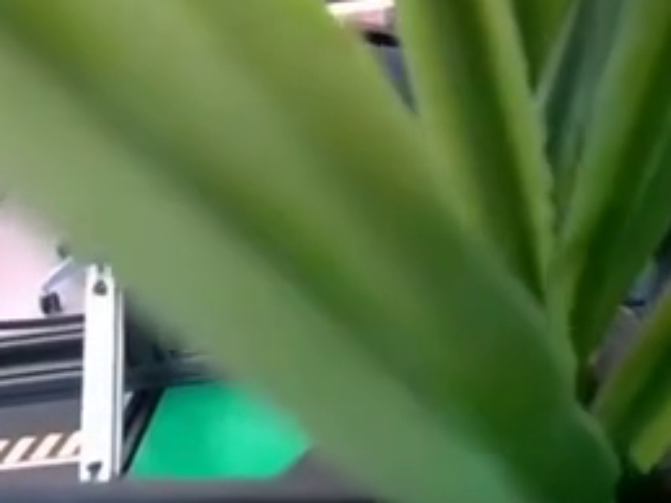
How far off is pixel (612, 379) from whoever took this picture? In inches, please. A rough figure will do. 3in
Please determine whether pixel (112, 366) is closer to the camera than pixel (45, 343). yes
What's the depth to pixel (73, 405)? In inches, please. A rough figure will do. 26in
